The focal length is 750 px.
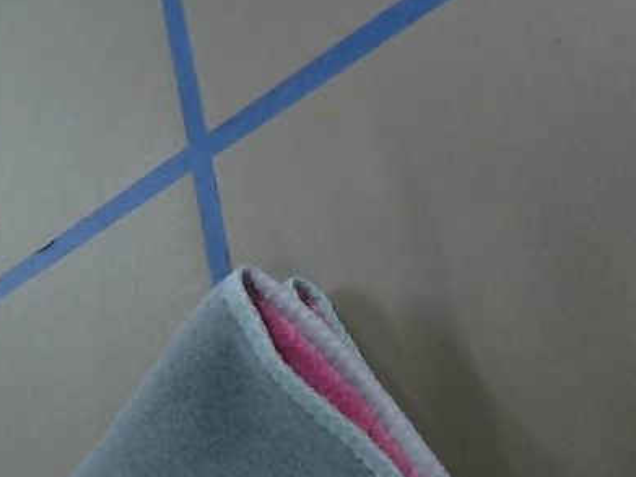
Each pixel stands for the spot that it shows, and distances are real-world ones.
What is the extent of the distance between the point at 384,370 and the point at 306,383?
28mm

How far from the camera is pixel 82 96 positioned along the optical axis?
13.42 inches

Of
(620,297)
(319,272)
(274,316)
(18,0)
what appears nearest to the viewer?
(620,297)

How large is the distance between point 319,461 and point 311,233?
78 millimetres

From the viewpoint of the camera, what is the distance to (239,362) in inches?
8.27

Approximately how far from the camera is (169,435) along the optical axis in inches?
8.94

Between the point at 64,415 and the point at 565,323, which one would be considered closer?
the point at 565,323

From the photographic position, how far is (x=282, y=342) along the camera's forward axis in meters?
0.207

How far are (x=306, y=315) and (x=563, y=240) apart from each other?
73 millimetres

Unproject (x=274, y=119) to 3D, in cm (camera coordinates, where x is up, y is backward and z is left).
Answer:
(4.1, -26.4, 1.5)

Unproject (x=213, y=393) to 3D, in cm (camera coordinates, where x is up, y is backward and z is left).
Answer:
(-4.4, -21.6, 3.0)

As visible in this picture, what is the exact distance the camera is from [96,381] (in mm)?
299

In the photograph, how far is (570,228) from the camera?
18.8 centimetres

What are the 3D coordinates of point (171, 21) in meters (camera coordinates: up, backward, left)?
(0.086, -0.310, 0.057)

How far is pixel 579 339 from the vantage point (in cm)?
18.1

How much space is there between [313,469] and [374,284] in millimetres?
58

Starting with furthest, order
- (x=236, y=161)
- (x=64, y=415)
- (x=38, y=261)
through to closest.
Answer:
(x=38, y=261), (x=64, y=415), (x=236, y=161)

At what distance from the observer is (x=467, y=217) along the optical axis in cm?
20.8

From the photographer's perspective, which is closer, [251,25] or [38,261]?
[251,25]

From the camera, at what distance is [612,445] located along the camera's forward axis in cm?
17.1

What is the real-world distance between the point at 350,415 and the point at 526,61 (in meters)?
0.108

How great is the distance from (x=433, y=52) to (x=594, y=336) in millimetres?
98
